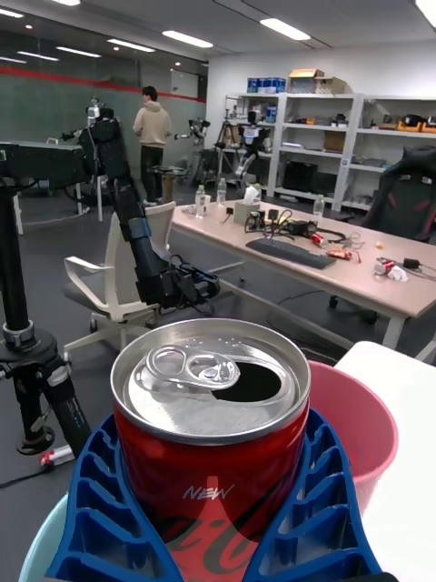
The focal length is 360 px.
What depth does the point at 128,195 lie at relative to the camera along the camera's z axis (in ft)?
1.652

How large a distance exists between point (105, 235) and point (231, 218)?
8.186 ft

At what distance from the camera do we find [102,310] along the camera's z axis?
1818 millimetres

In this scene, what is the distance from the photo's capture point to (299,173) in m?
7.045

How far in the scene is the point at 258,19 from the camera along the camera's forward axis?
5.411 m

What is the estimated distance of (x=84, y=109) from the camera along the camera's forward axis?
6.432 metres

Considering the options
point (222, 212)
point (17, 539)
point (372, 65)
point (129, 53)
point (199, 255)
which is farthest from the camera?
point (129, 53)

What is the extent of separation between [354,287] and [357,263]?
12.88 inches

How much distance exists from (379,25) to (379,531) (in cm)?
680.3

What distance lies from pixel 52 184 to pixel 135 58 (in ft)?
25.183

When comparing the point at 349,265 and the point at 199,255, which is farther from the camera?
the point at 199,255

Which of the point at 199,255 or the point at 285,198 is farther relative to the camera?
the point at 285,198

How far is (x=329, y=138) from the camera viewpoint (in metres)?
6.495

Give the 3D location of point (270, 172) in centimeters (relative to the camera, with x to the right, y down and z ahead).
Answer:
(109.4, -245.2, 723.2)

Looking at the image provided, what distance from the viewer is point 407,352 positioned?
2.449m

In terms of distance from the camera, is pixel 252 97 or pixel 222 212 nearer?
pixel 222 212

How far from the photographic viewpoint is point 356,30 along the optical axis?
5.518 meters

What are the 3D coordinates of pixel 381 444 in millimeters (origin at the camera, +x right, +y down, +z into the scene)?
(158, 145, 340)

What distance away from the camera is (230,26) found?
5.826 m

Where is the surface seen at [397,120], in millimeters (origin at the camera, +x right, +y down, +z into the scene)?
(3073, -2929, 6002)

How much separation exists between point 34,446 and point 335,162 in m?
7.106

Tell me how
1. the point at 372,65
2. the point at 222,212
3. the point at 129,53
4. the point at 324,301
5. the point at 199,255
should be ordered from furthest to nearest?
the point at 129,53 > the point at 372,65 > the point at 199,255 > the point at 324,301 > the point at 222,212

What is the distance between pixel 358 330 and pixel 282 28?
214.00 inches
